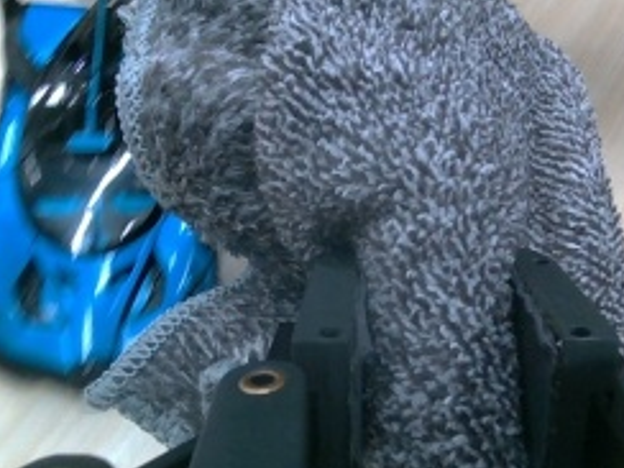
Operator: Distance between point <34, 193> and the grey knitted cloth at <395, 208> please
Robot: Around 12.7 centimeters, point to point.
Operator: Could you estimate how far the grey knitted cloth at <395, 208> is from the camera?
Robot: Close to 8.2 centimeters.
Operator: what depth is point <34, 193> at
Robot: 16.9 centimeters, roughly.
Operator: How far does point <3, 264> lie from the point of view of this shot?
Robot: The depth is 16.1 centimeters.
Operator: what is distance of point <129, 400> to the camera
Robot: Maybe 9.3 centimeters.
